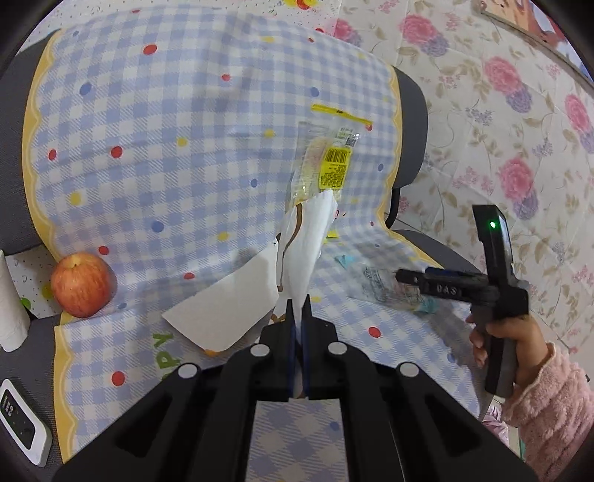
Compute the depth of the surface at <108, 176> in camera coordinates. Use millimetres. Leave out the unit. 163
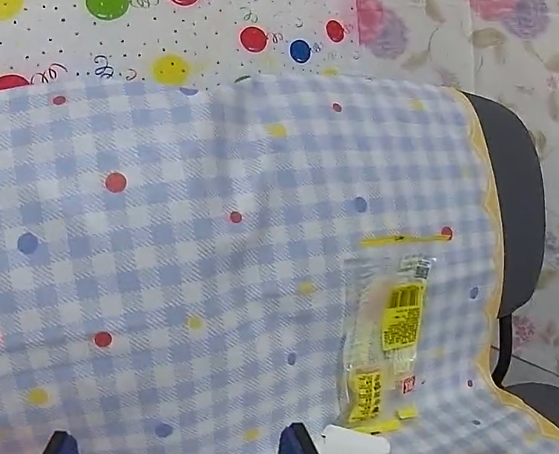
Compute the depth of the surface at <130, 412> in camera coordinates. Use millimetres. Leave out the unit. 326
